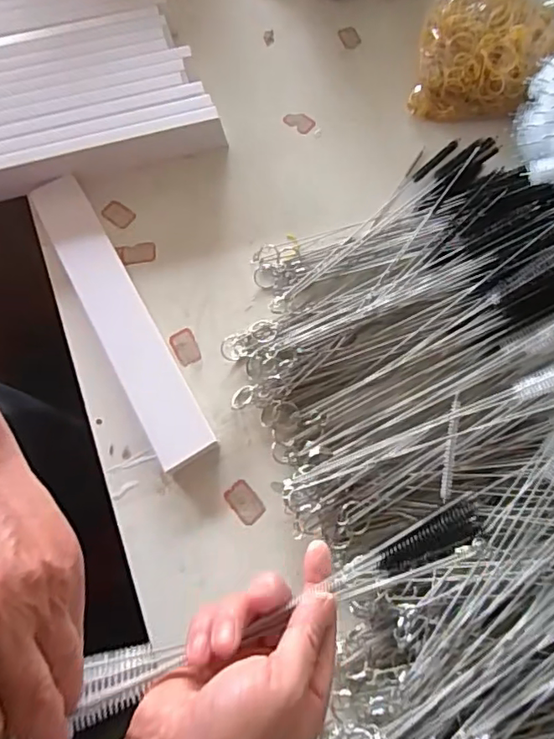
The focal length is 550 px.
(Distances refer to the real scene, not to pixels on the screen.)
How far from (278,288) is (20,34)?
43.9 cm

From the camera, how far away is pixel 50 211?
596 mm

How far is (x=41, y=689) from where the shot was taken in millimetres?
278

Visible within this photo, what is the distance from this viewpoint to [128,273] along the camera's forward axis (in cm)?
58.2

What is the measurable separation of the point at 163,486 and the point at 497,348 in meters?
0.322

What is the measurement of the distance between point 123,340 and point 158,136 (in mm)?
220

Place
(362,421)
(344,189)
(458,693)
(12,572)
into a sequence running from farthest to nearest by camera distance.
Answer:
(344,189), (362,421), (458,693), (12,572)

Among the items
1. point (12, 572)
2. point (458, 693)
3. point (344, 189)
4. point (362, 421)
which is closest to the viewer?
point (12, 572)

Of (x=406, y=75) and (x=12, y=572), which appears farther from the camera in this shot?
(x=406, y=75)

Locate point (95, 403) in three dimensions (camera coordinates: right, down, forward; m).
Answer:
(-0.168, 0.025, 0.556)

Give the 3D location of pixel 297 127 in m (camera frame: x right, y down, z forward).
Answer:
(0.024, -0.288, 0.610)

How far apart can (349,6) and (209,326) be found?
46.5 centimetres

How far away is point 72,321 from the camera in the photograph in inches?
22.96

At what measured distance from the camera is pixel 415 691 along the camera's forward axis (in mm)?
439

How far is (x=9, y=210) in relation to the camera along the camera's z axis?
37.93 inches

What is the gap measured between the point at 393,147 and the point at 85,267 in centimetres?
35.9

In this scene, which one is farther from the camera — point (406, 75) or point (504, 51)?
point (406, 75)

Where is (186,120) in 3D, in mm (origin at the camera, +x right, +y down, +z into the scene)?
(-97, -270, 567)

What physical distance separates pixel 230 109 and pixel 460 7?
29.1 centimetres

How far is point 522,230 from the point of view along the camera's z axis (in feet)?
1.579

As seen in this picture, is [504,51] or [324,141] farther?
[324,141]

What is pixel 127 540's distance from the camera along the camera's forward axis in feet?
1.719

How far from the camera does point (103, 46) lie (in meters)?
0.606
